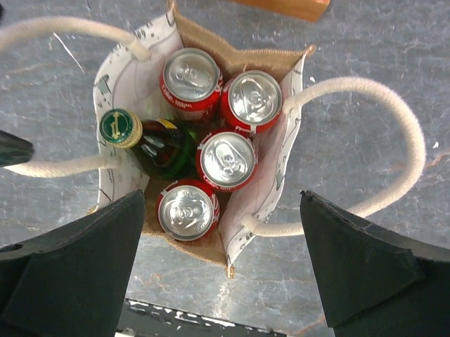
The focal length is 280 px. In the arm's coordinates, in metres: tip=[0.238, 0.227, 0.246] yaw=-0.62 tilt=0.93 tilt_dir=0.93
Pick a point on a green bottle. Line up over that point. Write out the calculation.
Green bottle: pixel (162, 144)
Spot straight below the gripper: (219, 191)
Error right in the picture: about -0.053 m
Error up in the picture: about 0.045 m
Picture right, in the arm's axes = (cos(yaw), sin(yaw)) = (cos(-0.62), sin(-0.62)) = (0.814, -0.581)
Picture up, in the arm's axes = (-sin(yaw), cos(yaw)) = (0.581, 0.814)
Move = error right * picture right + error up * picture up = -0.053 * (0.814, -0.581) + 0.045 * (0.581, 0.814) = (-0.017, 0.067) m
Goal = tip + move = (0.238, 0.227) + (-0.017, 0.067) = (0.221, 0.294) m
Distance to move = sqrt((-0.017)^2 + 0.067^2) = 0.069 m
Lined up already (within 0.02 m)? 0.069 >= 0.02, so no
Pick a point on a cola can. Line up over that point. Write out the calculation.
Cola can: pixel (188, 210)
Spot straight below the gripper: (219, 191)
Error right in the picture: about -0.030 m
Error up in the picture: about -0.019 m
Picture right, in the arm's axes = (cos(yaw), sin(yaw)) = (cos(-0.62), sin(-0.62)) = (0.814, -0.581)
Picture up, in the arm's axes = (-sin(yaw), cos(yaw)) = (0.581, 0.814)
Move = error right * picture right + error up * picture up = -0.030 * (0.814, -0.581) + (-0.019) * (0.581, 0.814) = (-0.035, 0.002) m
Goal = tip + move = (0.238, 0.227) + (-0.035, 0.002) = (0.203, 0.229) m
Distance to move = sqrt((-0.035)^2 + 0.002^2) = 0.035 m
Lined up already (within 0.02 m)? 0.035 >= 0.02, so no
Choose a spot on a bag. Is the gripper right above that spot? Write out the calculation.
Bag: pixel (125, 84)
Spot straight below the gripper: (219, 191)
Error right in the picture: about -0.093 m
Error up in the picture: about 0.106 m
Picture right, in the arm's axes = (cos(yaw), sin(yaw)) = (cos(-0.62), sin(-0.62)) = (0.814, -0.581)
Picture up, in the arm's axes = (-sin(yaw), cos(yaw)) = (0.581, 0.814)
Move = error right * picture right + error up * picture up = -0.093 * (0.814, -0.581) + 0.106 * (0.581, 0.814) = (-0.014, 0.140) m
Goal = tip + move = (0.238, 0.227) + (-0.014, 0.140) = (0.224, 0.367) m
Distance to move = sqrt((-0.014)^2 + 0.140^2) = 0.141 m
Lined up (within 0.02 m)? 0.141 >= 0.02, so no
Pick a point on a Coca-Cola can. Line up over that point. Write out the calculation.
Coca-Cola can: pixel (191, 80)
Spot straight below the gripper: (219, 191)
Error right in the picture: about -0.026 m
Error up in the picture: about 0.108 m
Picture right, in the arm's axes = (cos(yaw), sin(yaw)) = (cos(-0.62), sin(-0.62)) = (0.814, -0.581)
Picture up, in the arm's axes = (-sin(yaw), cos(yaw)) = (0.581, 0.814)
Move = error right * picture right + error up * picture up = -0.026 * (0.814, -0.581) + 0.108 * (0.581, 0.814) = (0.042, 0.103) m
Goal = tip + move = (0.238, 0.227) + (0.042, 0.103) = (0.280, 0.330) m
Distance to move = sqrt(0.042^2 + 0.103^2) = 0.111 m
Lined up already (within 0.02 m)? 0.111 >= 0.02, so no
